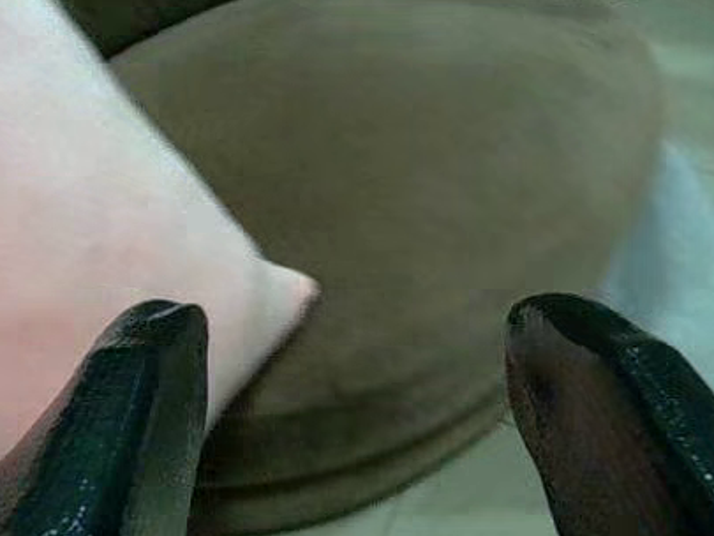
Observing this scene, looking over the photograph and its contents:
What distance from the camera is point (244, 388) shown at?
0.516 metres

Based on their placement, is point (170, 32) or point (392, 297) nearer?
point (392, 297)

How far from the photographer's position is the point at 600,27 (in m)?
0.792

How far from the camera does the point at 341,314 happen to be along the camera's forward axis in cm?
53.5

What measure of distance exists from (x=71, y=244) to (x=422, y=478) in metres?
0.629

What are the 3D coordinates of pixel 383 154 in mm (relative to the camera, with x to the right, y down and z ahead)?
(21, -97, 609)

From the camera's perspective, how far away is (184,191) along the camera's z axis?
0.409 meters

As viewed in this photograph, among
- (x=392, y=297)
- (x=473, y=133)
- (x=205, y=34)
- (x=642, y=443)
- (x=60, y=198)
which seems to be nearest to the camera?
(x=642, y=443)

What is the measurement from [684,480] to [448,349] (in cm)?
50.4

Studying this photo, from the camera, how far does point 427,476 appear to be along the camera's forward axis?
866 mm

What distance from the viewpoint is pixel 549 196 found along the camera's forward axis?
61.1 cm

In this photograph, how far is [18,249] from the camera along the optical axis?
31.3 cm

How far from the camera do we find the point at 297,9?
0.808 m

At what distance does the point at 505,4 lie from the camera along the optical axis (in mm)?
824

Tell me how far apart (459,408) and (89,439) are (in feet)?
2.025

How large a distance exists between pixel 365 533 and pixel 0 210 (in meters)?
0.638

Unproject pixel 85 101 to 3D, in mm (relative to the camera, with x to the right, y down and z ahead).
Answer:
(-141, -87, 360)

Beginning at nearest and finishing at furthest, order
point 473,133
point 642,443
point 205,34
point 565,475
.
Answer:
1. point 642,443
2. point 565,475
3. point 473,133
4. point 205,34

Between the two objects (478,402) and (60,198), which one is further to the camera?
(478,402)

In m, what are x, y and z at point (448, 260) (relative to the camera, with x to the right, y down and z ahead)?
(0.070, -0.007, 0.566)

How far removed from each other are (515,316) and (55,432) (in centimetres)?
6.4

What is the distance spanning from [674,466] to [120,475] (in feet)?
0.161

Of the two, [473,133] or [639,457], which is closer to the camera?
[639,457]
